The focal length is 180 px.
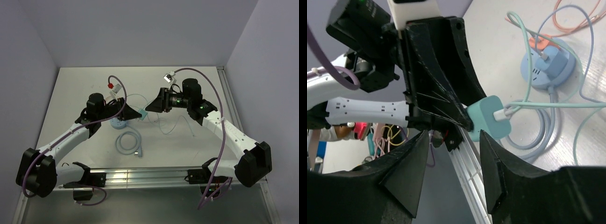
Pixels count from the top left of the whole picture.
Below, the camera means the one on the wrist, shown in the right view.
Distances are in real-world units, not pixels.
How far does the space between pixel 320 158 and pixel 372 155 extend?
240.1cm

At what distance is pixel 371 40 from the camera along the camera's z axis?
0.24 meters

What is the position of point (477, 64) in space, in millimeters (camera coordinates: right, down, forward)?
(53, -145, 570)

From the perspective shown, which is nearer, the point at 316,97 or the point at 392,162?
the point at 392,162

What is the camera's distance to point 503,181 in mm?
63

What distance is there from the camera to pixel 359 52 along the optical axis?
0.829ft

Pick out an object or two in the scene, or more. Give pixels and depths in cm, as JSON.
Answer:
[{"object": "round pale-blue socket hub", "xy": [540, 79], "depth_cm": 36.2}, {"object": "orange plug", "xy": [539, 43], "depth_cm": 33.2}]

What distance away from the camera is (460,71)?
0.22m

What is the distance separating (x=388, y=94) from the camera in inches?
31.70

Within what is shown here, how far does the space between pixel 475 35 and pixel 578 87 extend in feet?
1.25

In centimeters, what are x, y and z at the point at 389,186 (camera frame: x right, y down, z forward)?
(-2.6, 2.7, 6.5)

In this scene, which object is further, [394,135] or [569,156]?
[394,135]

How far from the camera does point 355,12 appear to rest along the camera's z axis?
0.21 metres

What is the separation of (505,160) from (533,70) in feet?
1.12

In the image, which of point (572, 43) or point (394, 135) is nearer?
point (572, 43)

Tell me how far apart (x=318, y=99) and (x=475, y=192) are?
406 mm

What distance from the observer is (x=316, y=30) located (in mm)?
558

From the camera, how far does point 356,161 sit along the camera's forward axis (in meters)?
1.65
